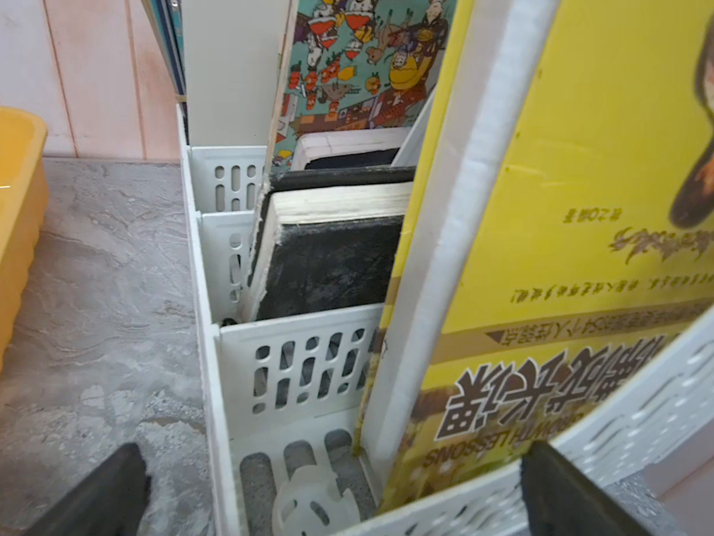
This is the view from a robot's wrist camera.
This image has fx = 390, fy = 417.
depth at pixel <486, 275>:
13 cm.
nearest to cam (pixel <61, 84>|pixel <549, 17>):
Pixel <549, 17>.
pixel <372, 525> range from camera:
13 cm.
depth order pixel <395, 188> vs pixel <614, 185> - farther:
Pixel <395, 188>.
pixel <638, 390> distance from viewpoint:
14 cm.
